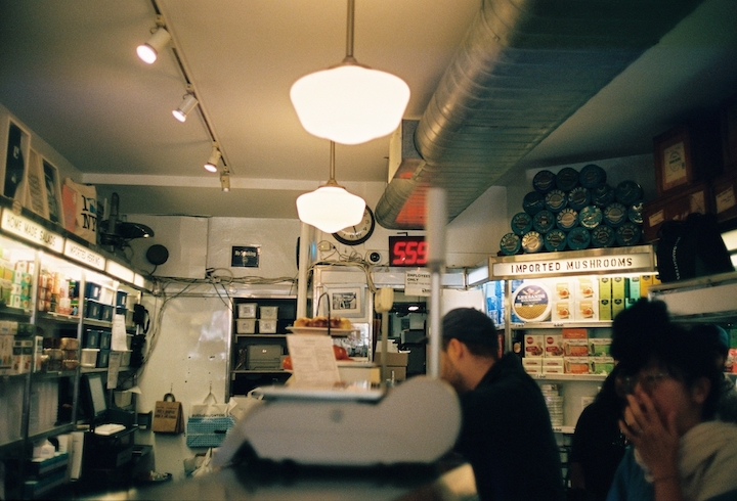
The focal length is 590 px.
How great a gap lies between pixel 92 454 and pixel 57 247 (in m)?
2.14

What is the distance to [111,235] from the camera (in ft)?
21.2

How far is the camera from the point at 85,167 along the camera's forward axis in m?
6.48

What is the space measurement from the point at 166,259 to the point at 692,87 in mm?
6123

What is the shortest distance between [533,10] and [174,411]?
252 inches

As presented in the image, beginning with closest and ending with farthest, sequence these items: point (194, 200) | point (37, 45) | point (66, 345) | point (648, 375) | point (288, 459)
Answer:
point (288, 459), point (648, 375), point (37, 45), point (66, 345), point (194, 200)

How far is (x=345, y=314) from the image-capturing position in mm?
6574

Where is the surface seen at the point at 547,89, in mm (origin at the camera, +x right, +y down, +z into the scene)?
(976, -881, 3242)

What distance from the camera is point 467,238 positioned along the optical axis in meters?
6.90

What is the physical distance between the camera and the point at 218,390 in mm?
7441

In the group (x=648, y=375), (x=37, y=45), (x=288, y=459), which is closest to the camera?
(x=288, y=459)

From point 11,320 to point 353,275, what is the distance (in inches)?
134

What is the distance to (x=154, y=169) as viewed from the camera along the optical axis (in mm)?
6477

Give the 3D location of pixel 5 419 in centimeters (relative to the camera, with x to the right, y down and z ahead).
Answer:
(-257, 120, 421)

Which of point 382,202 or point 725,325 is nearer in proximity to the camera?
point 725,325

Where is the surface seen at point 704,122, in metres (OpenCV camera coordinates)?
(2.62, -1.00, 4.62)

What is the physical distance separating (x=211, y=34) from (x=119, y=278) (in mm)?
3500

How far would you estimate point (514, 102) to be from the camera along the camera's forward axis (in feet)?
11.1

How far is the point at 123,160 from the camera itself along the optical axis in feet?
20.4

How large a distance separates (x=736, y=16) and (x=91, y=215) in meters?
5.52

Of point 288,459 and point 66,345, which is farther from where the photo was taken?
point 66,345

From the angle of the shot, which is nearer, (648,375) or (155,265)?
(648,375)

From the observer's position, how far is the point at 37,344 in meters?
4.59
